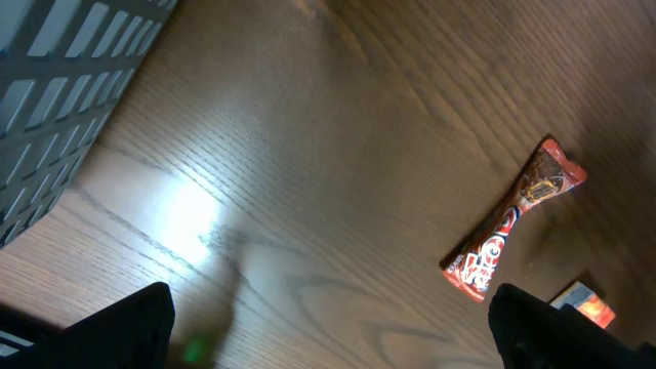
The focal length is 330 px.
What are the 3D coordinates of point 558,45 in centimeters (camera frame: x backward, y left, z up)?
(-30.9, -21.4, 13.1)

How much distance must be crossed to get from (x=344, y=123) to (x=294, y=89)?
0.177ft

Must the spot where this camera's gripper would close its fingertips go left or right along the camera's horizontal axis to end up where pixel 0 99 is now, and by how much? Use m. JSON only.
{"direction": "left", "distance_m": 0.124}

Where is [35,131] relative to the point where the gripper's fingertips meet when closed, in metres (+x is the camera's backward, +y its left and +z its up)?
(-0.067, 0.145, 0.060)

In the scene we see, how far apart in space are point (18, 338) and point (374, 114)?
0.40m

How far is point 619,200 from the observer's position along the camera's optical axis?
0.37 m

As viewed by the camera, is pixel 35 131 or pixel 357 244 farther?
pixel 357 244

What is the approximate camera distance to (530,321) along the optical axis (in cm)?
7.6

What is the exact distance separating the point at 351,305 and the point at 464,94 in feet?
0.81

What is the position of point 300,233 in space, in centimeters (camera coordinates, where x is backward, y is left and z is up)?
(-33.2, 2.9, -4.8)

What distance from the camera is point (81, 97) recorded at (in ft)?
0.63

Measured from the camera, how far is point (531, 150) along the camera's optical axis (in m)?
0.34

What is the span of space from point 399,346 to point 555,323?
1.199ft

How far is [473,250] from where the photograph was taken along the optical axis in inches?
13.31

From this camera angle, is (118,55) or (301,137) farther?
(301,137)

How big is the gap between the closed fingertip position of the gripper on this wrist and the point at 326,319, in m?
0.30

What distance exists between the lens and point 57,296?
12.60 inches

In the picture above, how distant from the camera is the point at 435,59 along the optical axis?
29.9 centimetres

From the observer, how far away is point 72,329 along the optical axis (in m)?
0.07

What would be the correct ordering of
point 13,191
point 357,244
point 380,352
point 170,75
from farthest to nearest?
point 380,352 > point 357,244 > point 170,75 > point 13,191

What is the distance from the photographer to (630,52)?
0.32 metres

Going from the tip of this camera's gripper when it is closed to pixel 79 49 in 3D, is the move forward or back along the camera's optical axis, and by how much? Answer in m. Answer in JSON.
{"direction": "forward", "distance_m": 0.061}

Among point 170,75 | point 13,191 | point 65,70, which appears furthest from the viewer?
point 170,75

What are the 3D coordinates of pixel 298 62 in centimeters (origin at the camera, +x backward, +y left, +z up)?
(-28.4, 2.7, 10.5)

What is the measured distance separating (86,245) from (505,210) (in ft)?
1.34

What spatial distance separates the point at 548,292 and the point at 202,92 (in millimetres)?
443

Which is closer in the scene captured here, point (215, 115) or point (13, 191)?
point (13, 191)
